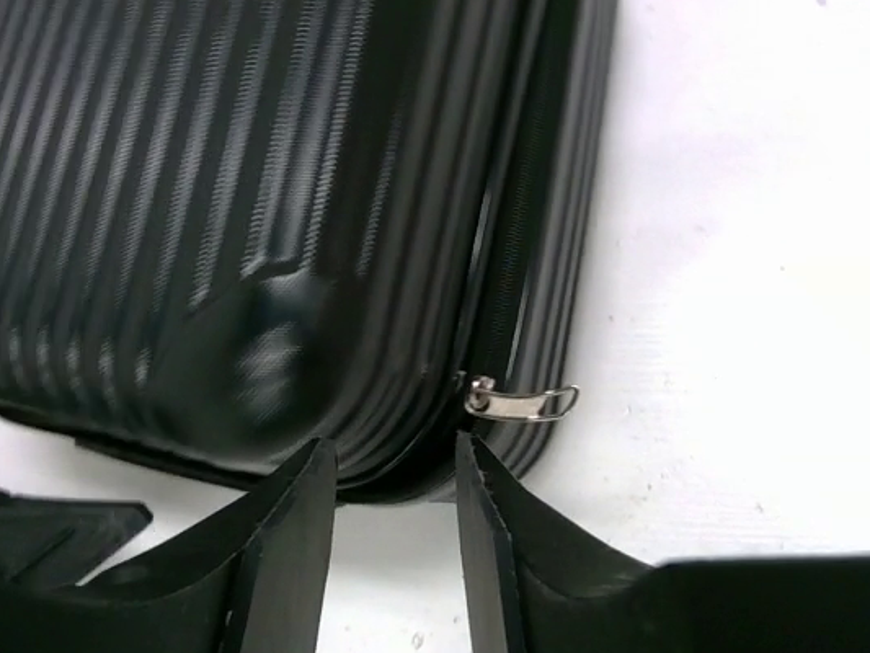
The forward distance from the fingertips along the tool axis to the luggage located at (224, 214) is 9.1 cm.
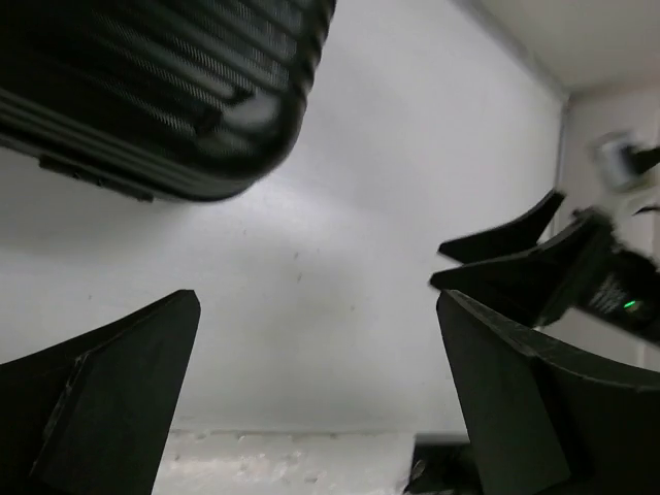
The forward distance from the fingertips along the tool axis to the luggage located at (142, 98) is 12.2 cm.
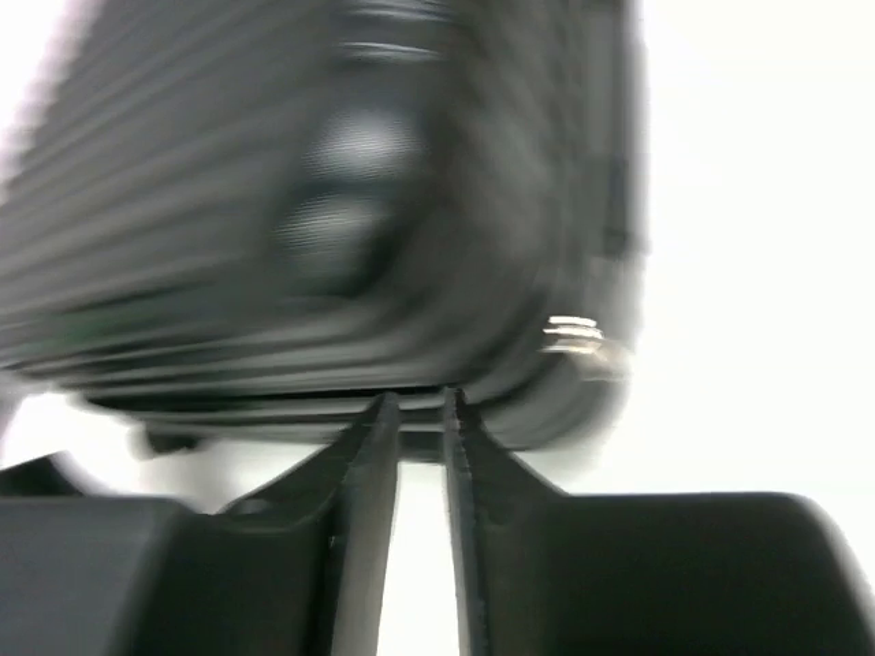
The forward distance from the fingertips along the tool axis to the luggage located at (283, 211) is 5.4 cm.
